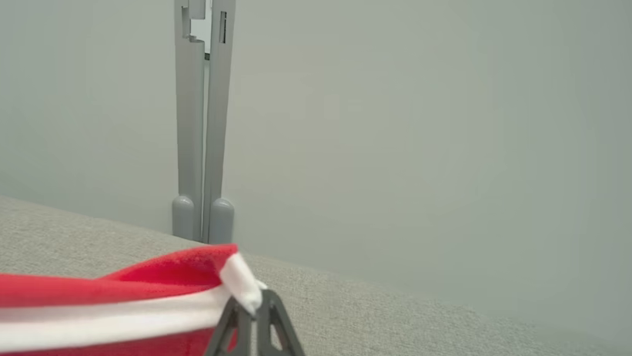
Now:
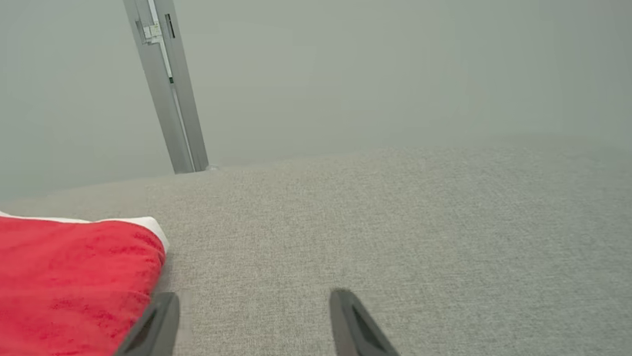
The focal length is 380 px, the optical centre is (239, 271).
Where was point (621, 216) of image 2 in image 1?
out of view
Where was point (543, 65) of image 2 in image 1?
[626, 224]
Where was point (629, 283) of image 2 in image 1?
out of view
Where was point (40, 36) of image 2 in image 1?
out of view
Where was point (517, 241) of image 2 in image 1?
out of view
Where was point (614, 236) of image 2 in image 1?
out of view
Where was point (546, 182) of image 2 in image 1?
out of view
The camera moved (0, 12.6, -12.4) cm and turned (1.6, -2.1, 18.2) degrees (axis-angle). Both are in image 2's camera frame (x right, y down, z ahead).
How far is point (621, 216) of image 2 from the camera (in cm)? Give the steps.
Match in image 1: out of view, so can't triangulate
Depth ~ 25.4 cm
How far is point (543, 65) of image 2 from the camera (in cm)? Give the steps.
Match in image 1: (626, 224)
Lens distortion: too large to triangulate
Depth ~ 61.4 cm
